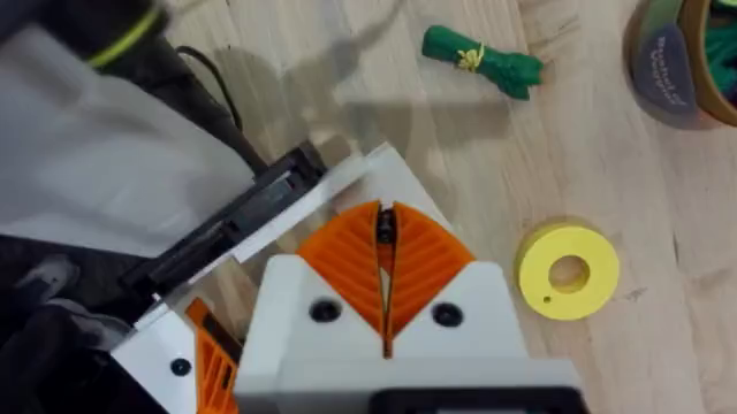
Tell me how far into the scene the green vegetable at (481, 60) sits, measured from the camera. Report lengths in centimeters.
33.4 centimeters
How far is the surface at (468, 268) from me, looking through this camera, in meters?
0.153 meters
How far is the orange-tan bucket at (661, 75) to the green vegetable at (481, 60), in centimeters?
12.8 centimeters
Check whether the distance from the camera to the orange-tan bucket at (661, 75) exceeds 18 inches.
no
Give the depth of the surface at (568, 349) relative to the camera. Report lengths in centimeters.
40.5 centimeters
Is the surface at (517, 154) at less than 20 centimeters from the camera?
no
